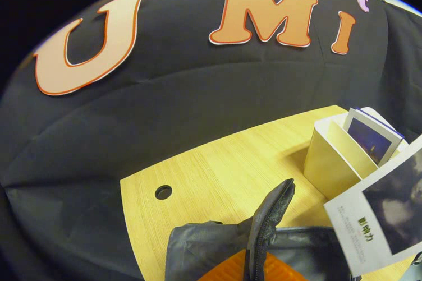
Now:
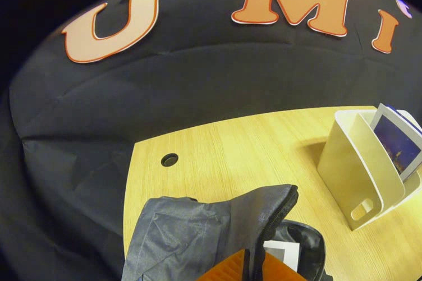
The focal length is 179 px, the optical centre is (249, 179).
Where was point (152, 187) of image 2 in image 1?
[155, 222]
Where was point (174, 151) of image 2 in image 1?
[165, 183]
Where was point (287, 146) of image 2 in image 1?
[271, 158]
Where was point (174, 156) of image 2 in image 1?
[166, 188]
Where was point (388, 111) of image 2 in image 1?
[357, 114]
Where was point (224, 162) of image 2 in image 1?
[219, 184]
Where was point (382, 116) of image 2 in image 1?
[353, 118]
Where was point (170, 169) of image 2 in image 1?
[167, 201]
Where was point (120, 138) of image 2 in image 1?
[104, 177]
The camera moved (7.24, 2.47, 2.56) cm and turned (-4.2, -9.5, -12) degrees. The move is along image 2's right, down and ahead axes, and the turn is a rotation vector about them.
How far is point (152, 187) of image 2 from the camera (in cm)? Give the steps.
Match in image 1: (155, 222)
Lens distortion: too large to triangulate
Estimated depth ≈ 45.6 cm
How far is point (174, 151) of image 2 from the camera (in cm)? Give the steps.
Match in image 1: (165, 183)
Lens distortion: too large to triangulate
Estimated depth ≈ 53.7 cm
